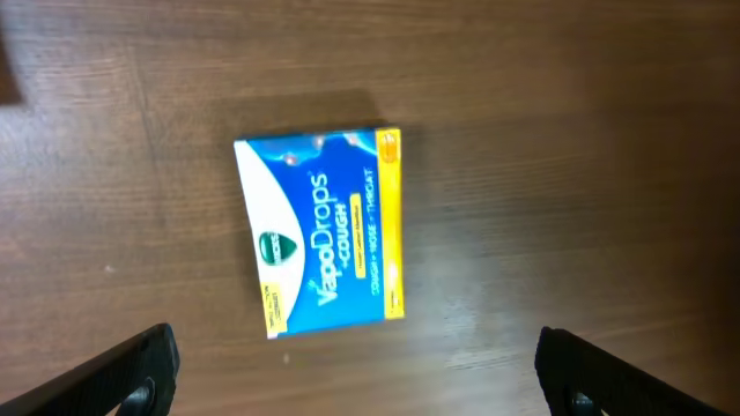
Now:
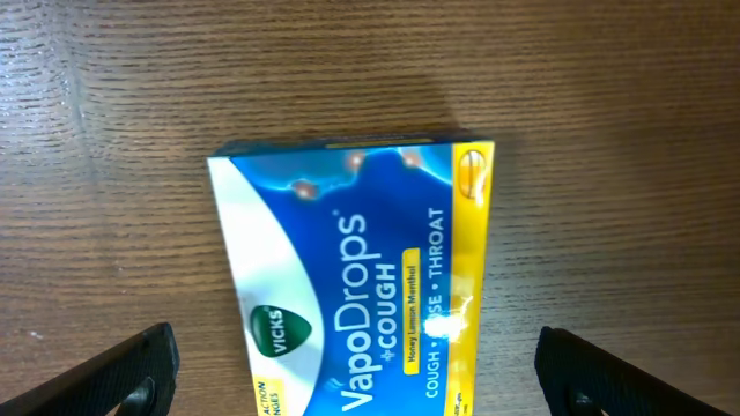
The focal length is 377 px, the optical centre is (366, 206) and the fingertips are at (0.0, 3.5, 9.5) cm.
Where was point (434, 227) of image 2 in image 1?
[368, 181]
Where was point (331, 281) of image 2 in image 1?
[308, 216]
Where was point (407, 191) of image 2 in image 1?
[351, 159]
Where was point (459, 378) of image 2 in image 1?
[392, 281]
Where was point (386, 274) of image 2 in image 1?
[341, 211]
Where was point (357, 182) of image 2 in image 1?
[321, 154]
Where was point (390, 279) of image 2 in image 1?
[343, 214]
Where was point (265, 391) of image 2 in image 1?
[268, 291]
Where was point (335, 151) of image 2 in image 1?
[308, 136]
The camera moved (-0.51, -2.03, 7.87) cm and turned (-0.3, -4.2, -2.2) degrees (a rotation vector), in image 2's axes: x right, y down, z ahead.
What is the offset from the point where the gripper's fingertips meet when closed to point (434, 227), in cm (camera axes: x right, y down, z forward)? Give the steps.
Same point in image 1: (368, 181)
Lens distortion: small
Corrected for the turn = (368, 181) rotated by (0.3, 4.2, 2.2) degrees = (397, 180)
Shift in y = 180 - 227 = -47 px
Pixels from centre = 180 - 206 = -26 px
Depth = (focal length * move down - pixels from centre * move ahead) / shift = (377 * (-2.03) - (-26) * 7.87) / (-47) = (-765.31 - (-204.62)) / (-47) = -560.69 / (-47) = 11.9 cm
Right of the camera = (x - centre x) * depth / focal length = (434 - 366) * 11.9 / 377 = 2.1 cm
Down from the camera = (y - centre y) * depth / focal length = (227 - 206) * 11.9 / 377 = 0.7 cm
Offset = (right, down, depth) - fingertips = (2.1, 0.7, 11.9) - (0.0, 3.5, 9.5) = (2.1, -2.8, 2.4) cm
If I closed now, would that point be between the fingertips? no
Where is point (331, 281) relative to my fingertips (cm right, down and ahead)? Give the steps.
Same point in image 1: (308, 216)
Lens distortion: small
Corrected for the turn = (308, 216) rotated by (0.3, 4.2, 2.2) degrees = (336, 212)
Shift in y = 212 - 281 = -69 px
Pixels from centre = 212 - 206 = 6 px
Depth = (focal length * move down - pixels from centre * move ahead) / shift = (377 * (-2.03) - 6 * 7.87) / (-69) = (-765.31 - 47.22) / (-69) = -812.53 / (-69) = 11.8 cm
Right of the camera = (x - centre x) * depth / focal length = (331 - 366) * 11.8 / 377 = -1.1 cm
Down from the camera = (y - centre y) * depth / focal length = (281 - 206) * 11.8 / 377 = 2.3 cm
Offset = (right, down, depth) - fingertips = (-1.1, 2.3, 11.8) - (0.0, 3.5, 9.5) = (-1.1, -1.2, 2.3) cm
If I closed now, would that point be between the fingertips? no
